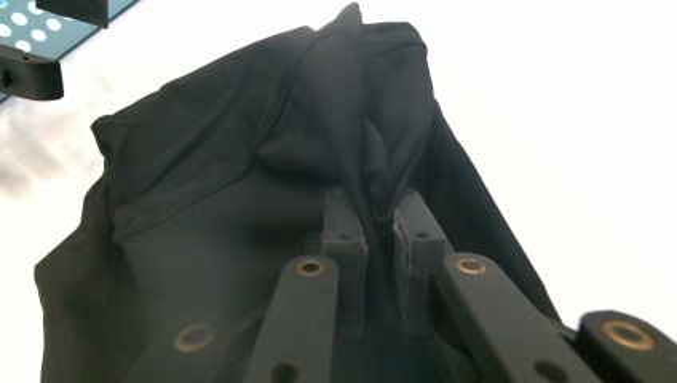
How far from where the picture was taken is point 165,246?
0.161 m

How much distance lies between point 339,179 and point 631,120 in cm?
13.6

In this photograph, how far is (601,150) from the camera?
15.1 centimetres

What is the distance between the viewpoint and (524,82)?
0.578ft

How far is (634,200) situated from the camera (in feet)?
0.454

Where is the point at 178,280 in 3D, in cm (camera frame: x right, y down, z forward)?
(-6.8, 3.8, 14.7)

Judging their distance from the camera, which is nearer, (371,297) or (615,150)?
(371,297)

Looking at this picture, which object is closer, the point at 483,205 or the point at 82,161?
the point at 483,205

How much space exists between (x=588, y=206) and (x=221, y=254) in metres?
0.155

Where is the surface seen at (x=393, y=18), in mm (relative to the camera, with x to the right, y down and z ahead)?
(36, -112, 223)

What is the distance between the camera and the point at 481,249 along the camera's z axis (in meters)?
0.118

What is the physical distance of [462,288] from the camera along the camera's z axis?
0.208 ft

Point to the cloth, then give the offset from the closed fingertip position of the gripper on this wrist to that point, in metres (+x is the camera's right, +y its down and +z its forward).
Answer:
(241,182), offset (-0.054, -0.011, 0.053)

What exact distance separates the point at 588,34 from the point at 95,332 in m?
0.279

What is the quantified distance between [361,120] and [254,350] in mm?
94

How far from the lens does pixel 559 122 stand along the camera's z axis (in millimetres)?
162

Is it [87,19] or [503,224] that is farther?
[87,19]

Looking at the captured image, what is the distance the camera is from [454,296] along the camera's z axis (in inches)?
2.52
